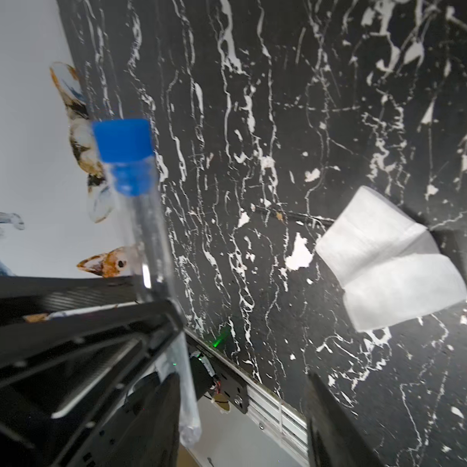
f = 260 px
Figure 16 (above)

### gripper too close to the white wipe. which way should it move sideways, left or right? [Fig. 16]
Left.

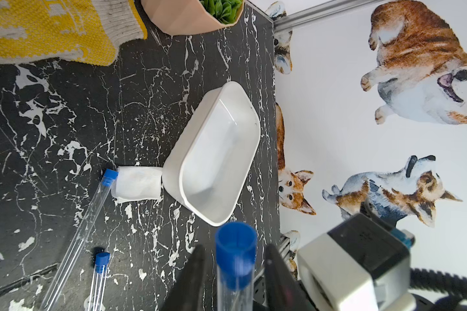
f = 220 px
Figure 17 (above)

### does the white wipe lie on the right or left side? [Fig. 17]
Left.

